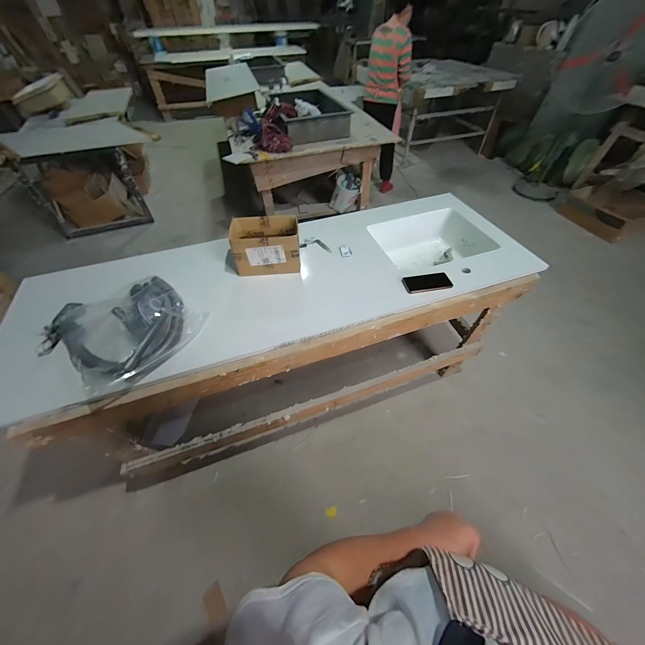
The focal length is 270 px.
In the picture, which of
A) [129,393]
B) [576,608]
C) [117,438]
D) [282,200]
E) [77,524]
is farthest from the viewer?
[282,200]

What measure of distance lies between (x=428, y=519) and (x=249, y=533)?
111.1cm

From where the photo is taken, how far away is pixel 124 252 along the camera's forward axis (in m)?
2.310

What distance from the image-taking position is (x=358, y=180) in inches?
86.74

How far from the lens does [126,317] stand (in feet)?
2.520

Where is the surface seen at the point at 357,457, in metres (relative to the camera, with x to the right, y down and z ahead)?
(0.173, 0.660, 1.342)

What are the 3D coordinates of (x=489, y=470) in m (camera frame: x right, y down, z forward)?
(0.776, 0.689, 1.274)

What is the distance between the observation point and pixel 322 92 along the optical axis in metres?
2.186

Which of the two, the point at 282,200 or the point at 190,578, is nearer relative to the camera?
the point at 190,578

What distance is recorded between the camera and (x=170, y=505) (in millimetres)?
1254

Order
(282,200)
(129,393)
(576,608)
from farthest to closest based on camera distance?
(282,200), (576,608), (129,393)

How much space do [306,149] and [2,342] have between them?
1863 mm

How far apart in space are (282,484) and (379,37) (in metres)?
3.027

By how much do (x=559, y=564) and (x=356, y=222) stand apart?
1.614m

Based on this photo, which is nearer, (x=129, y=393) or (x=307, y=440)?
(x=129, y=393)

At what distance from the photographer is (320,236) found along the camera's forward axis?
1131 millimetres

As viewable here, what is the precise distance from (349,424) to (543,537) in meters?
0.905

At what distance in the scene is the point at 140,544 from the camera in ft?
3.927

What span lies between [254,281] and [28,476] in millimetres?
1432

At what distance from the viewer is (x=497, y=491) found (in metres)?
1.239

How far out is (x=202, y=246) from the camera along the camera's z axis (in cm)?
116.8

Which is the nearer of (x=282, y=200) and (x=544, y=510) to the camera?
(x=544, y=510)

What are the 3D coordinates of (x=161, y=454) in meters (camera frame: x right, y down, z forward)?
(-0.628, 0.513, 1.068)
